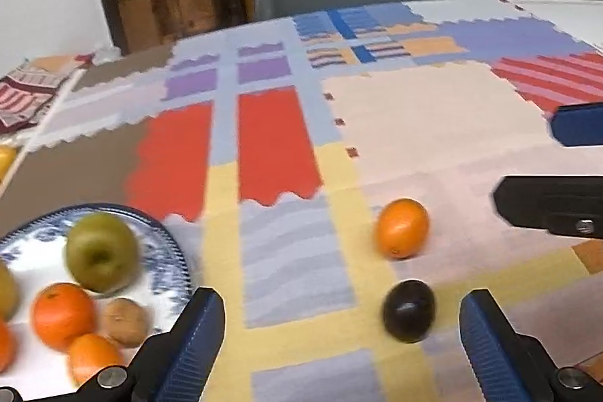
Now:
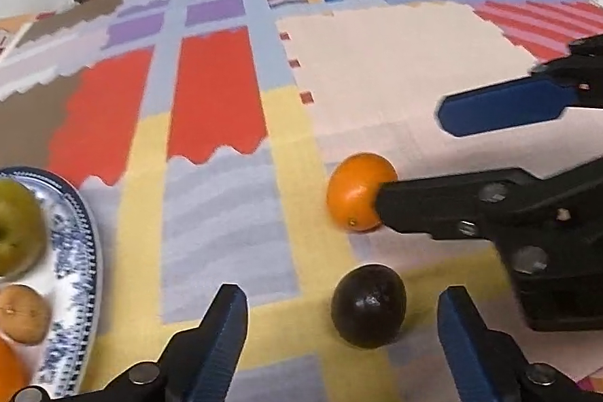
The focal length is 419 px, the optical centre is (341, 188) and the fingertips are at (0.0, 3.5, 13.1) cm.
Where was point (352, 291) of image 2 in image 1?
[395, 300]
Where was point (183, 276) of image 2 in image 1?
[263, 293]
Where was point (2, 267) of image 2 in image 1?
[103, 285]
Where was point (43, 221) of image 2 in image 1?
[136, 249]
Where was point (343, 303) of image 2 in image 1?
[389, 309]
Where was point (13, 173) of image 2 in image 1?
[98, 208]
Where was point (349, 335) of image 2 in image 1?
[394, 332]
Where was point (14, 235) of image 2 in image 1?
[118, 259]
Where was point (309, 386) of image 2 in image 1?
[365, 370]
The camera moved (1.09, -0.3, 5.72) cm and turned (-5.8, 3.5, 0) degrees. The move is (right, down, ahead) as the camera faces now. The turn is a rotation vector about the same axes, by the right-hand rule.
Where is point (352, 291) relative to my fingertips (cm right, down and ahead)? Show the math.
Match in image 1: (395, 300)
Lens distortion: small
Corrected for the turn = (395, 300) rotated by (5.8, -3.5, 0) degrees = (368, 255)
Disparity in y = 255 − 291 = -36 px
Pixels from centre = 255 − 188 = 67 px
Depth = (focal length × move down − pixels from centre × move ahead) / disparity = (419 × (-0.3) − 67 × 5.72) / (-36) = (-125.7 − 383.24) / (-36) = -508.94 / (-36) = 14.1 cm
Right of the camera ≈ 0.3 cm
Down from the camera ≈ 3.6 cm
From the fingertips = (right, down, depth) − fingertips = (0.3, 3.6, 14.1) − (0.0, 3.5, 13.1) = (0.3, 0.1, 1.0) cm
Between the fingers? maybe
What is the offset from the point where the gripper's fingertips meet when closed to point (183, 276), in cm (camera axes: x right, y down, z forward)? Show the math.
Match in image 1: (263, 293)
Lens distortion: too large to triangulate
Depth by eye ≈ 17.0 cm
Right of the camera ≈ -6.9 cm
Down from the camera ≈ 3.8 cm
From the fingertips = (right, down, depth) − fingertips = (-6.9, 3.8, 17.0) − (0.0, 3.5, 13.1) = (-6.9, 0.3, 3.9) cm
Between the fingers? no
